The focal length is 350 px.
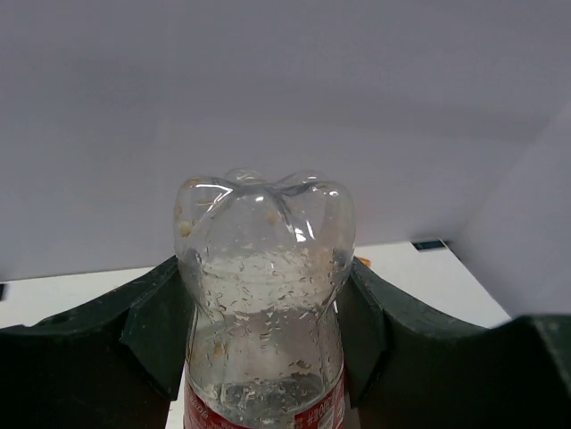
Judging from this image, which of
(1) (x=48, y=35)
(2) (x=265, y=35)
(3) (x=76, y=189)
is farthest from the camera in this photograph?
(3) (x=76, y=189)

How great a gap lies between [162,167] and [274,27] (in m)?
0.25

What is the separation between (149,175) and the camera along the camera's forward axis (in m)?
0.52

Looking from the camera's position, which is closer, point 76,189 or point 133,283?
point 133,283

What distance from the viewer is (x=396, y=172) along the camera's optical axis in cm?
71.5

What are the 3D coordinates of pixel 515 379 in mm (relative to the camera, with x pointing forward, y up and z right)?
(38, -18, 26)

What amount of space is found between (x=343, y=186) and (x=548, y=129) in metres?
0.52

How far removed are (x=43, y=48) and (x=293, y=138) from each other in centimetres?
34.4

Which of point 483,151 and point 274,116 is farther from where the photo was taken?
point 483,151

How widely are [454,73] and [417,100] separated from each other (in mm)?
75

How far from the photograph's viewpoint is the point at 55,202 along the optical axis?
49.4 centimetres

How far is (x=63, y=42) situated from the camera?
37.3 centimetres

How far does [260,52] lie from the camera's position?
45.4 centimetres

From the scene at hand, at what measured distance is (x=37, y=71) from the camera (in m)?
0.38

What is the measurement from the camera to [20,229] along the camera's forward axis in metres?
0.50

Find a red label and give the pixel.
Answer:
[321,414]

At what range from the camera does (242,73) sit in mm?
465

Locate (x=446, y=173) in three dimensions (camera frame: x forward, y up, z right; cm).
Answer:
(78.1, 9.8, 37.6)
